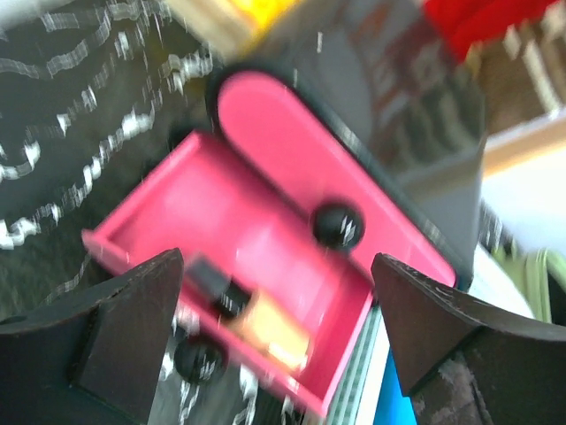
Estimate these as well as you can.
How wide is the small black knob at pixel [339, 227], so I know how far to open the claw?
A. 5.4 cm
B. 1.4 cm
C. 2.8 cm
C
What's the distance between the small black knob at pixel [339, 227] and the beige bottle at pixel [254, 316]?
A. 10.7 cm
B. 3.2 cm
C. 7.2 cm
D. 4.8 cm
C
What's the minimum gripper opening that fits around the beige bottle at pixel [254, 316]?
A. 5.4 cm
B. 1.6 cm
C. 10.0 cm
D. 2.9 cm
D
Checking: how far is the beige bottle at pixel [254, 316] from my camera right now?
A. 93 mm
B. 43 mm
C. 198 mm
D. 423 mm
C
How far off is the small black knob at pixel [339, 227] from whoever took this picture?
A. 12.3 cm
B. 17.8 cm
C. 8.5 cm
B
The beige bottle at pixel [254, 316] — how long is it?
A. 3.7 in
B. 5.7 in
A
